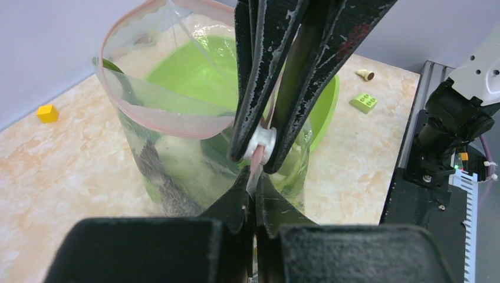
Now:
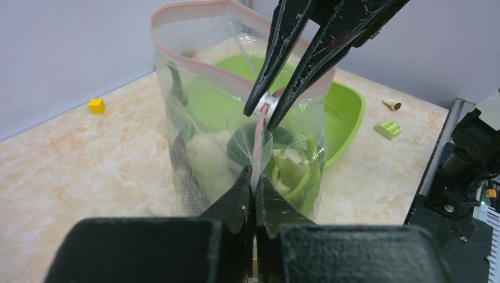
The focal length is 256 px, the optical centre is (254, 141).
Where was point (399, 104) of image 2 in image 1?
[372, 73]
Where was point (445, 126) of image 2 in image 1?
[417, 92]
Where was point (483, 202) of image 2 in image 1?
[456, 166]
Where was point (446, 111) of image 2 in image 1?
[418, 75]
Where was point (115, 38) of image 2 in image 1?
[54, 31]
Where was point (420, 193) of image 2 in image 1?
[398, 166]
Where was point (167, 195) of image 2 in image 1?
[142, 205]
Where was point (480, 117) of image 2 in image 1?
[453, 86]
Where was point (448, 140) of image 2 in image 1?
[422, 107]
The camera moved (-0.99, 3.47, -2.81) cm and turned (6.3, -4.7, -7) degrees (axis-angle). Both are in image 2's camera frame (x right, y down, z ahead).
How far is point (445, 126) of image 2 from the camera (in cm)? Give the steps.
In image 1: (417, 92)
Lens distortion: small
Corrected for the turn = (417, 92) rotated by (-6.3, 4.7, 7) degrees = (449, 141)
Disparity in y = 141 − 126 = 15 px
Pixels from centre = 141 − 141 = 0 px
Depth = (focal length × move down − pixels from centre × move ahead) ÷ disparity = (256 × 3.47 − 0 × (-2.81)) ÷ 15 = (888.32 − 0) ÷ 15 = 888.32 ÷ 15 = 59.2 cm
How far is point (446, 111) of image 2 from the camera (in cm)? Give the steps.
In image 1: (418, 75)
Lens distortion: small
Corrected for the turn = (418, 75) rotated by (-6.3, 4.7, 7) degrees = (451, 124)
Disparity in y = 124 − 111 = 13 px
Pixels from centre = 124 − 141 = -17 px
Depth = (focal length × move down − pixels from centre × move ahead) ÷ disparity = (256 × 3.47 − (-17) × (-2.81)) ÷ 13 = (888.32 − 47.77) ÷ 13 = 840.55 ÷ 13 = 64.7 cm
